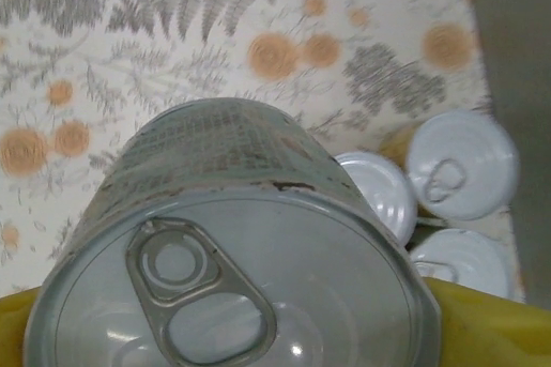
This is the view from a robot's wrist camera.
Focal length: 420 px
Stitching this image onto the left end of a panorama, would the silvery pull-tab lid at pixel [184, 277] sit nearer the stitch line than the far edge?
no
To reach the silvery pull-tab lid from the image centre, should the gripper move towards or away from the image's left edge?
towards
